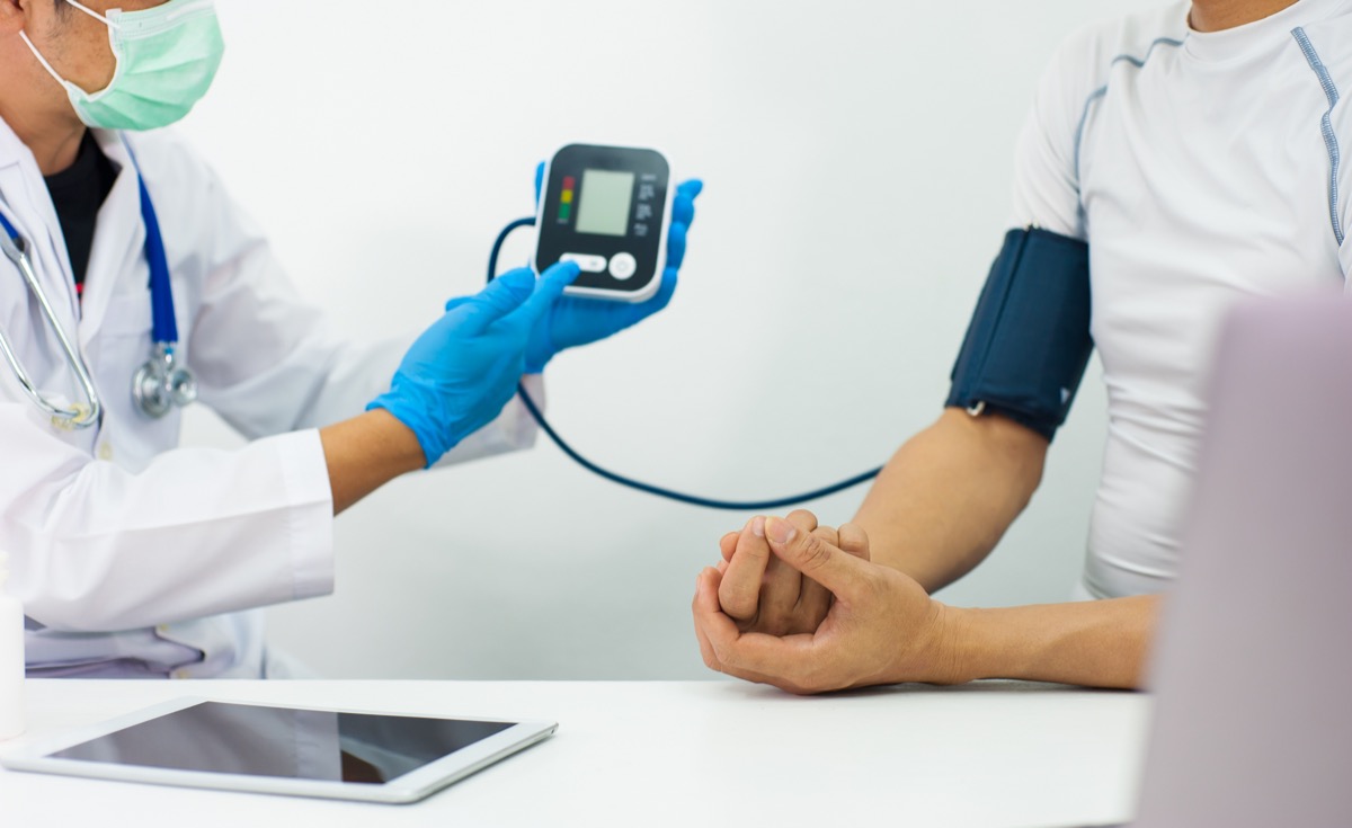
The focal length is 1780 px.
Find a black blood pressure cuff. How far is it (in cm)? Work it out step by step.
Pixel: (1029, 331)
Endpoints: (1007, 416), (1053, 234)
Size in the image = sqrt((1053 - 1007)^2 + (416 - 234)^2) = 188 px
True size: about 13.6 cm
Depth = focal length * true size / size in the image = 1780 * 13.6 / 188 = 128.8 cm
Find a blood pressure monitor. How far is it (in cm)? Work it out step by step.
Pixel: (606, 220)
Endpoints: (596, 147), (615, 297)
Size in the image = sqrt((615 - 596)^2 + (297 - 147)^2) = 151 px
True size: about 12.0 cm
Depth = focal length * true size / size in the image = 1780 * 12.0 / 151 = 141.5 cm
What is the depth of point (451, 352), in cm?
133.6
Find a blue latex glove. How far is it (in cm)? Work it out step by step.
Pixel: (472, 357)
Endpoints: (410, 428), (569, 263)
Size in the image = sqrt((569 - 410)^2 + (428 - 263)^2) = 229 px
True size: about 17.3 cm
Depth = focal length * true size / size in the image = 1780 * 17.3 / 229 = 134.5 cm
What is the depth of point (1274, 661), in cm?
67.0
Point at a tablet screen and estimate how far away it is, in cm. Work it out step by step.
Pixel: (286, 742)
Endpoints: (52, 755), (509, 727)
Size in the image = sqrt((509 - 52)^2 + (755 - 727)^2) = 458 px
True size: about 24.0 cm
Depth = focal length * true size / size in the image = 1780 * 24.0 / 458 = 93.3 cm
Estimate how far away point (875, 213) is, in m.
1.602
